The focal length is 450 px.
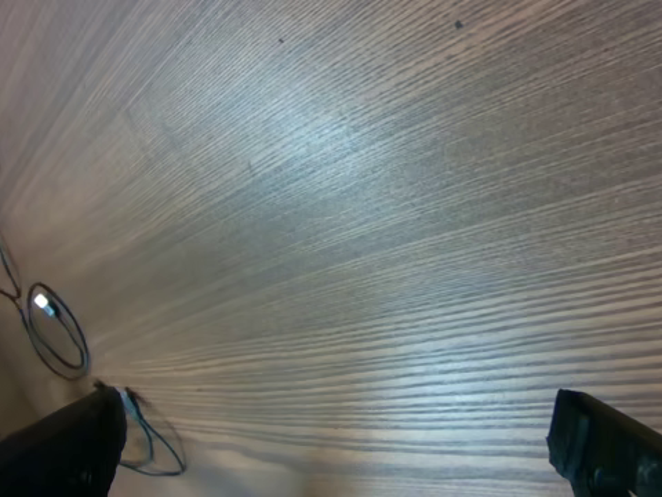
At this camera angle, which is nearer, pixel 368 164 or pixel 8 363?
pixel 368 164

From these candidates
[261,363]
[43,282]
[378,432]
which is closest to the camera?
[378,432]

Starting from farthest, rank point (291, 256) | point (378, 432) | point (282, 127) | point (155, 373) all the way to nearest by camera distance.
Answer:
point (155, 373), point (378, 432), point (291, 256), point (282, 127)

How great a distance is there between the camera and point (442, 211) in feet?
0.857

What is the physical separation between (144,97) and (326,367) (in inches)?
10.30

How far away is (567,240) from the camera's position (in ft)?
0.755

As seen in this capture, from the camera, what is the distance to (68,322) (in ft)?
1.946

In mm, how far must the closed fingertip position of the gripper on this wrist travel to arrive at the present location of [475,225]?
185

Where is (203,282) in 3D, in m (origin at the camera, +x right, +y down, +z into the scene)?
(-0.114, 0.030, 0.407)

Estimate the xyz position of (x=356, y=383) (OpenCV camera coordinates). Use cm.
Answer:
(2.0, 10.6, 35.2)

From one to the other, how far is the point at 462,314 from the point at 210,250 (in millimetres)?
218

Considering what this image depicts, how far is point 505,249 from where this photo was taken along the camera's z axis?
250 millimetres

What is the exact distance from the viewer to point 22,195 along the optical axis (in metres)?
0.529

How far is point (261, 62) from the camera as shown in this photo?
0.290 m

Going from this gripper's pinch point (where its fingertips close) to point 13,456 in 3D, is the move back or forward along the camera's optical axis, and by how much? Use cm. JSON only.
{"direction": "back", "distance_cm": 3.0}

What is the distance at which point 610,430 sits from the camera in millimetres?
74

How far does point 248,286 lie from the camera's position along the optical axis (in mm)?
377

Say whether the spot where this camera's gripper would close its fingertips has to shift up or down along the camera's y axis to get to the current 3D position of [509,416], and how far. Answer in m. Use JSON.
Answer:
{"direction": "down", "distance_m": 0.075}

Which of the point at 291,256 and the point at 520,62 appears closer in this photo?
the point at 520,62

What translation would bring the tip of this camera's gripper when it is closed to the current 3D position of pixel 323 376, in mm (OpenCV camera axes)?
(-9, 71, 274)

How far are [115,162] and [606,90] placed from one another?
0.386 meters

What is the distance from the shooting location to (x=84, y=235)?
1.598 feet

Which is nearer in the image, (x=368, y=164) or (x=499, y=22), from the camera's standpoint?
(x=499, y=22)

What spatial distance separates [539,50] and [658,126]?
2.47 inches

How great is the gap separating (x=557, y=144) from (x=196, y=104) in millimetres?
248

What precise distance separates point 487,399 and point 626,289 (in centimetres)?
11.6

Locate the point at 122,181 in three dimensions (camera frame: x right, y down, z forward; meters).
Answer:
(-0.192, -0.062, 0.417)
